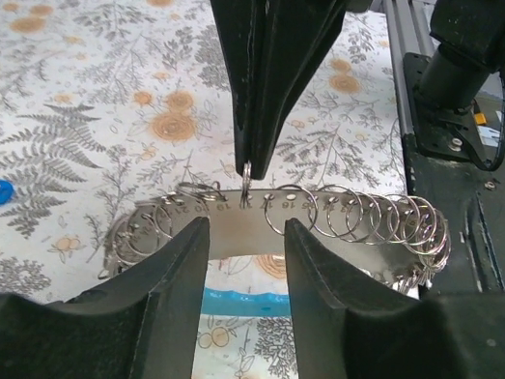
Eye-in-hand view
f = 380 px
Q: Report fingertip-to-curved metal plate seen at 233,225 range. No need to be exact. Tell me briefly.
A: Close to 0.02 metres.
